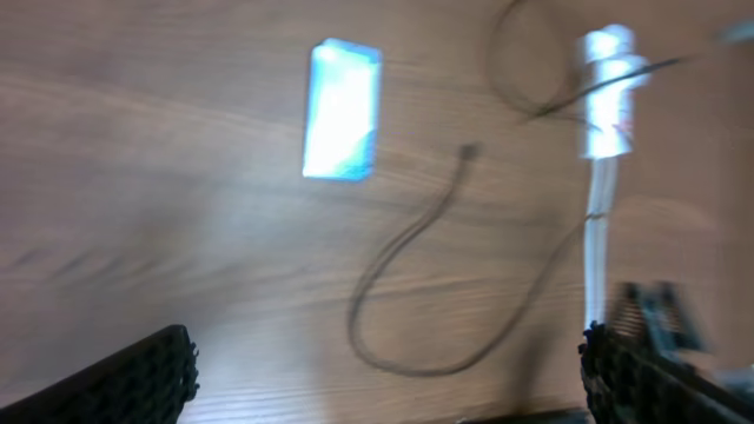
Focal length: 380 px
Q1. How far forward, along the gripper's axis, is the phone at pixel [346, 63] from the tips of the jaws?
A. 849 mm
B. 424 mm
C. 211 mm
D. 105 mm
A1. B

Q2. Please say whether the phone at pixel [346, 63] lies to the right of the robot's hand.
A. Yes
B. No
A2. B

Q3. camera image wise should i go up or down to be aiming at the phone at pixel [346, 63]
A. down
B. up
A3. B

